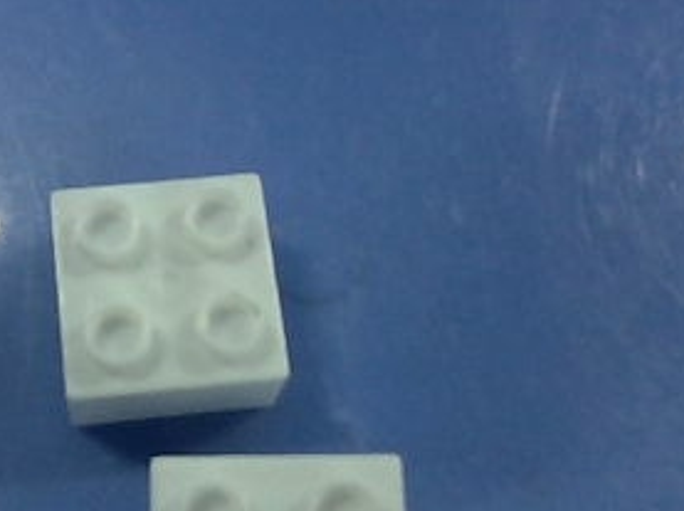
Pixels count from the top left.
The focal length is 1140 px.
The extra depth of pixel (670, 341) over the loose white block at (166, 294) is 3.4 cm.
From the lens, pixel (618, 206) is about 20.3 cm away.
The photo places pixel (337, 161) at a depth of 19.7 cm.
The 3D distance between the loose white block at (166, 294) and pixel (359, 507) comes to 4.1 cm.
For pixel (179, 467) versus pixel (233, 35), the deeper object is pixel (233, 35).
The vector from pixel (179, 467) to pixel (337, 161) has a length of 7.2 cm.
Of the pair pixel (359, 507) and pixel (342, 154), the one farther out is pixel (342, 154).
